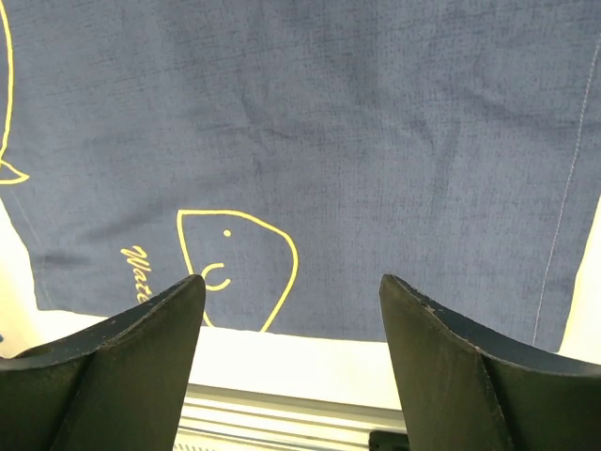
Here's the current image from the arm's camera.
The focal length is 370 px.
Query: How far back from the lens is the point at (482,115), in metres? Answer in a sentence.
Result: Judging by eye, the point at (482,115) is 0.24 meters from the camera.
Query: the point at (269,189) vs the point at (519,202), which is further away
Answer in a sentence.
Result: Measured from the camera, the farther of the point at (269,189) and the point at (519,202) is the point at (269,189).
Query: What's the depth to the point at (393,346), in metres? Answer in a sentence.
Result: Relative to the camera, the point at (393,346) sits at a depth of 0.13 meters.
